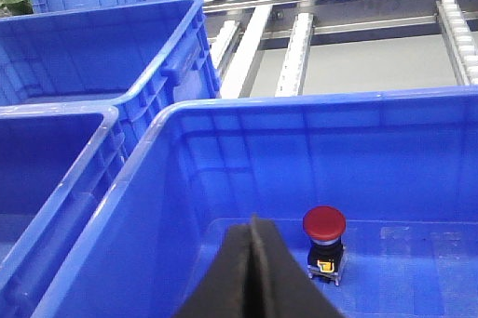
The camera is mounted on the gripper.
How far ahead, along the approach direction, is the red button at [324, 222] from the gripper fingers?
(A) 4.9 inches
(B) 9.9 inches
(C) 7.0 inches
B
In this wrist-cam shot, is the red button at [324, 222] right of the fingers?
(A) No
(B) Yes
B
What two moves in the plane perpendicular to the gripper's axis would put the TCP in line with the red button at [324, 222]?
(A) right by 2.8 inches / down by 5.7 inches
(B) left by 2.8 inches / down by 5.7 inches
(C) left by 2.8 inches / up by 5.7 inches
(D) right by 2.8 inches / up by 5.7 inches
A
